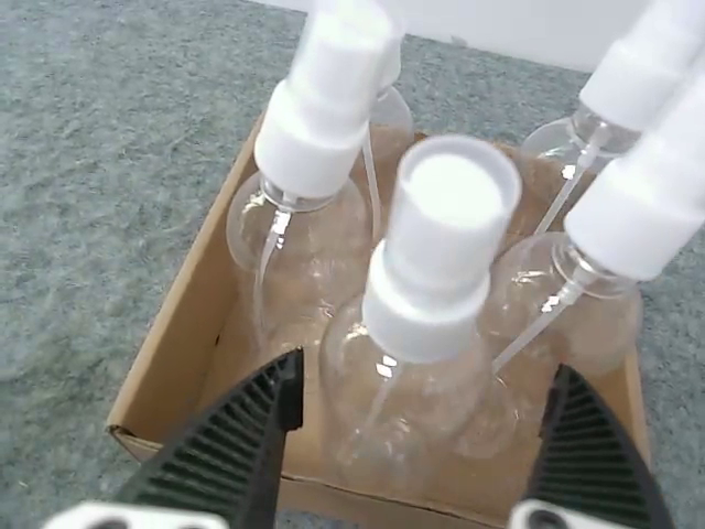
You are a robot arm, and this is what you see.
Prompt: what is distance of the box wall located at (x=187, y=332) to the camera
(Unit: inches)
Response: approx. 7.2 inches

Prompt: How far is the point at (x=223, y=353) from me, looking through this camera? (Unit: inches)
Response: approx. 8.4 inches

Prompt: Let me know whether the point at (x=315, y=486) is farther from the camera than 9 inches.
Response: no

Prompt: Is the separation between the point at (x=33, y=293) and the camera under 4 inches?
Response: no

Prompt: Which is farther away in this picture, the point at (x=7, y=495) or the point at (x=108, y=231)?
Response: the point at (x=108, y=231)

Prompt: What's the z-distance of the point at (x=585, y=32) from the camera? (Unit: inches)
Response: approx. 14.0 inches

